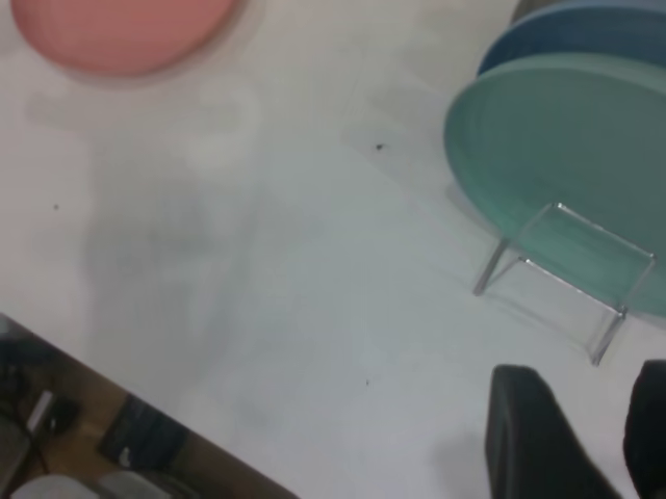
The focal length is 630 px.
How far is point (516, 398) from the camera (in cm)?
10.8
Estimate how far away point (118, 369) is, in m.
0.452
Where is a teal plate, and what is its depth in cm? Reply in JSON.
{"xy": [565, 129], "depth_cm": 31.1}
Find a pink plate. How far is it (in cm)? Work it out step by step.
Position in the image: (111, 36)
Edges: (25, 37), (209, 37)
Size in the image = 209 - 25 = 184 px
Real size ≈ 15.7 cm
Distance from the camera = focal length × real size / size in the image = 630 × 15.7 / 184 = 53.8 cm
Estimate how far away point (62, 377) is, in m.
1.424
